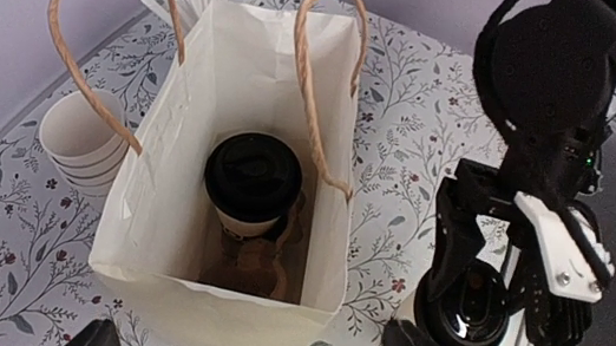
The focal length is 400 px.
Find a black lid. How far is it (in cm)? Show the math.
Location: (254, 174)
Endpoints: (205, 177), (301, 177)
Apparent span = 301 - 205 = 96 px
Real span: about 8.6 cm
Depth = focal length * real span / apparent span = 400 * 8.6 / 96 = 35.8 cm
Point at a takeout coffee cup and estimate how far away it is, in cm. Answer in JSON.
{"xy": [70, 122], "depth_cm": 38.8}
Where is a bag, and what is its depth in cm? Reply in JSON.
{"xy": [254, 69], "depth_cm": 32.9}
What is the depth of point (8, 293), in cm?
40.4
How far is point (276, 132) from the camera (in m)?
0.39
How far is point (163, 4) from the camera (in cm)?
42.7
